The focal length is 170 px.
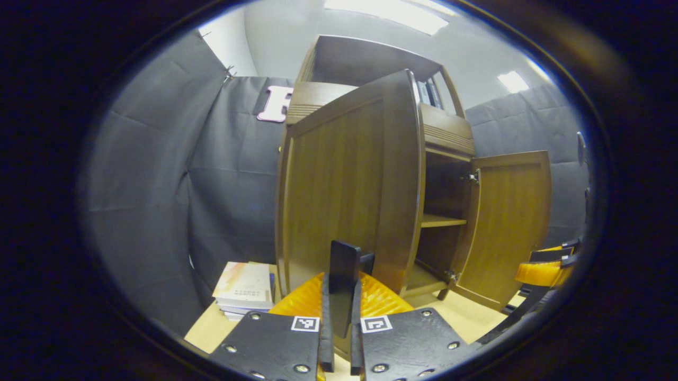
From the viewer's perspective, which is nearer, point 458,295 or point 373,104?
point 373,104

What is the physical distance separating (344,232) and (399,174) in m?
0.09

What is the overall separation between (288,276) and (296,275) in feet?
0.17

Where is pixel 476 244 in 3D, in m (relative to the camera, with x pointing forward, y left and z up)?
(0.383, -0.449, -0.186)

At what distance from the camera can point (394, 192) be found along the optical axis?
12.3 cm

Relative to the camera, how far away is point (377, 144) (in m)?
0.14

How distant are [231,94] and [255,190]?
79.2cm

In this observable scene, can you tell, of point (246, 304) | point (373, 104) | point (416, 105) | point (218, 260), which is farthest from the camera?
point (218, 260)

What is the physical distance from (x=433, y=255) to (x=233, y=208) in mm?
1018

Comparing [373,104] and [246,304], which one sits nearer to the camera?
[373,104]

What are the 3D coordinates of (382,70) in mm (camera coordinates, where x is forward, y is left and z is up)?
(592, -222, 683)

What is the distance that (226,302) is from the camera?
12.18 inches

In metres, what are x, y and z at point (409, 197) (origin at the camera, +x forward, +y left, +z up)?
(0.112, -0.051, -0.003)

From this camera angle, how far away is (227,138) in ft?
2.58

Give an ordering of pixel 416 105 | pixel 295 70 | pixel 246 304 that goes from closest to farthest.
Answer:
pixel 416 105
pixel 246 304
pixel 295 70

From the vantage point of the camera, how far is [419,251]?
725 mm

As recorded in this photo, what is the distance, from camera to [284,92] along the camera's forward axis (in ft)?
3.11

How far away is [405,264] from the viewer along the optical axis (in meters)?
0.11

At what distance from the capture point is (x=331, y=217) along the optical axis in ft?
0.61

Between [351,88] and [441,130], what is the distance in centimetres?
29.8

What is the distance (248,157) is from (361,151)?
0.89m

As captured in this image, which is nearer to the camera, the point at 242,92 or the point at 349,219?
the point at 349,219

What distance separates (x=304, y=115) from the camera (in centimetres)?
36.0
